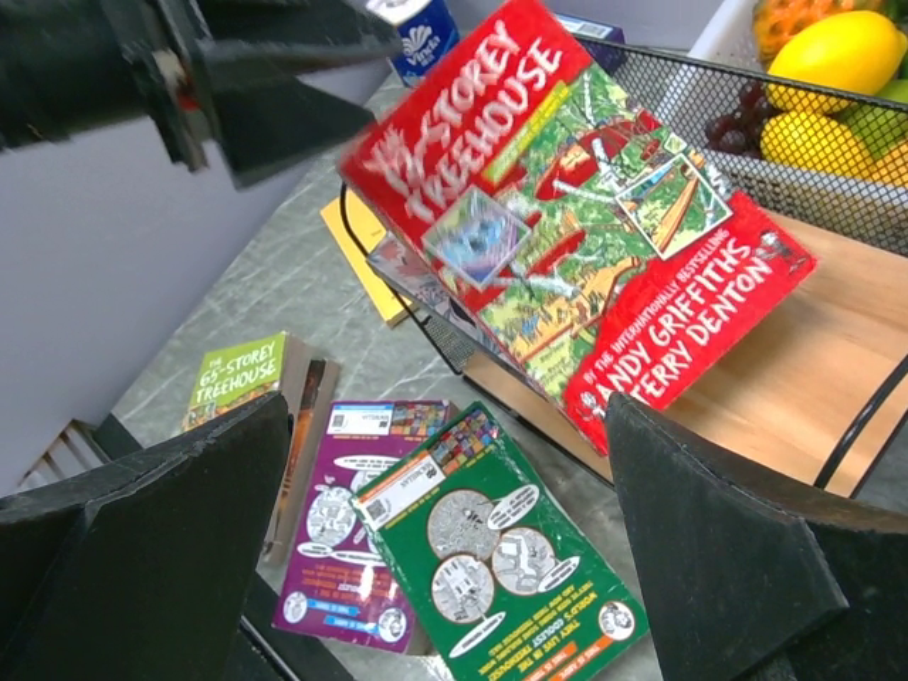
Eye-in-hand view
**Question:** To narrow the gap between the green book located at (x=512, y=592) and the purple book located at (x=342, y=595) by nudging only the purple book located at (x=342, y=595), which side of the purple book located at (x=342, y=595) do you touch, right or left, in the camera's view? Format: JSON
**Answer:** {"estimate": "left"}

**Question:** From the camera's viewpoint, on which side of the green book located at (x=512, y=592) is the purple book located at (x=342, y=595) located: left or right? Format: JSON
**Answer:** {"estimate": "left"}

